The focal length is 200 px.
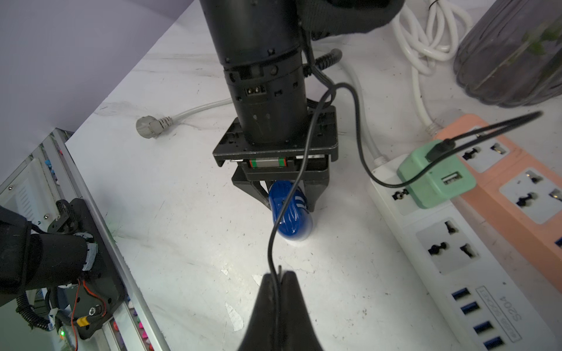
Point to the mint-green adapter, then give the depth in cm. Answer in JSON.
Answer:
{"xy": [435, 179], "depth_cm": 14.4}

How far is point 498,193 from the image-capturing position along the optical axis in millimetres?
168

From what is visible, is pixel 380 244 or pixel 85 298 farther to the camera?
pixel 85 298

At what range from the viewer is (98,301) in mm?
260

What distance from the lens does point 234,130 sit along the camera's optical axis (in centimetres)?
17.7

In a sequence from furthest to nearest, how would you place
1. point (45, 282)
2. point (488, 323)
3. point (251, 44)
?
point (45, 282)
point (488, 323)
point (251, 44)

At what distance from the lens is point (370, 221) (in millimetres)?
215

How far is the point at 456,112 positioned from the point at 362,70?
0.398 feet

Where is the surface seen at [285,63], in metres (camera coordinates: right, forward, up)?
(0.005, 0.126, 0.064)

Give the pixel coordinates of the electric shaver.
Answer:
(290, 213)

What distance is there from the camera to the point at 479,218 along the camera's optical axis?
0.627ft

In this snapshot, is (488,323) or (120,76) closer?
(488,323)

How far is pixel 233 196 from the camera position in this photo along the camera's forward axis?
26.9cm

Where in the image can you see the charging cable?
(359, 145)

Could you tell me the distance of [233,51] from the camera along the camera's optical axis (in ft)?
0.40

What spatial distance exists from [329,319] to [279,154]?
6.55 inches

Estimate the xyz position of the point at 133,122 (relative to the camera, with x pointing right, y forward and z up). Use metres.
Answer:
(-0.274, 0.374, 0.087)

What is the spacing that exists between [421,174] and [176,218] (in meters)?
0.29

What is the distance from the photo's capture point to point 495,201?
168 mm

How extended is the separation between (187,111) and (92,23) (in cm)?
29.2
